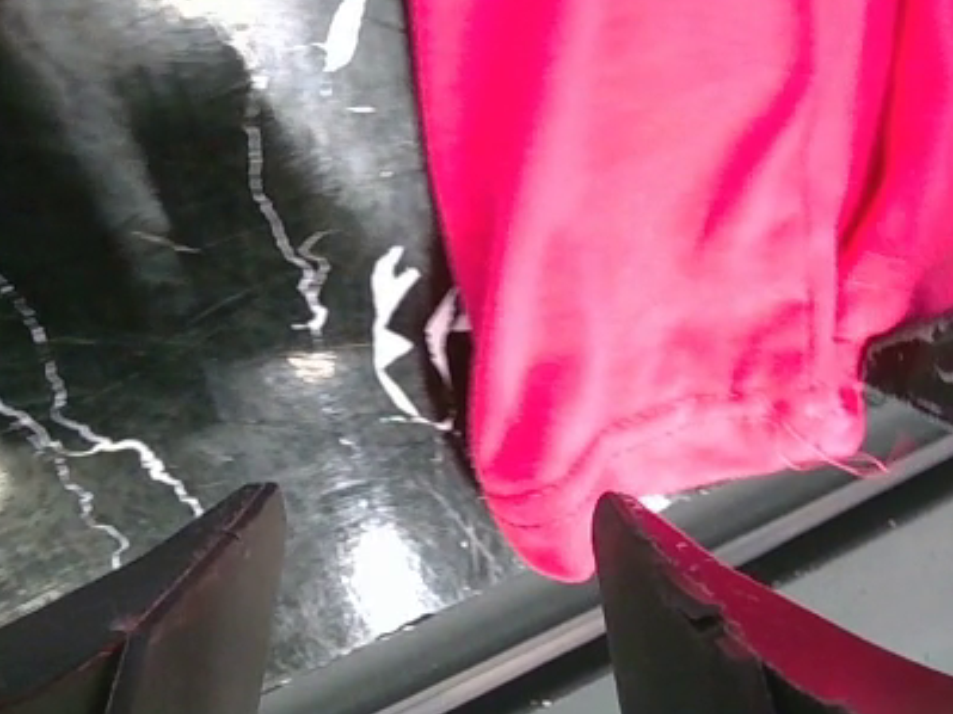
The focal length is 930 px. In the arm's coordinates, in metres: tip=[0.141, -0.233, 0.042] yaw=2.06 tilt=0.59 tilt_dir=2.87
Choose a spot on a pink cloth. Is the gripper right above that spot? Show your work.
Pink cloth: pixel (784, 84)
Where the gripper would land: (365, 423)
Offset right in the image ≈ 0.081 m
Offset up in the image ≈ 0.060 m
Image right, in the arm's axes = (cos(yaw), sin(yaw)) = (cos(2.06), sin(2.06)) = (-0.470, 0.883)
Image up, in the arm's axes = (-sin(yaw), cos(yaw)) = (-0.883, -0.470)
Move = offset right × image right + offset up × image up = 0.081 × (-0.470, 0.883) + 0.060 × (-0.883, -0.470) = (-0.091, 0.043) m
Goal = tip + move = (0.141, -0.233) + (-0.091, 0.043) = (0.050, -0.190) m
Distance to move = √((-0.091)² + 0.043²) = 0.101 m
Lined up (within 0.02 m)? 0.101 ≥ 0.02, so no
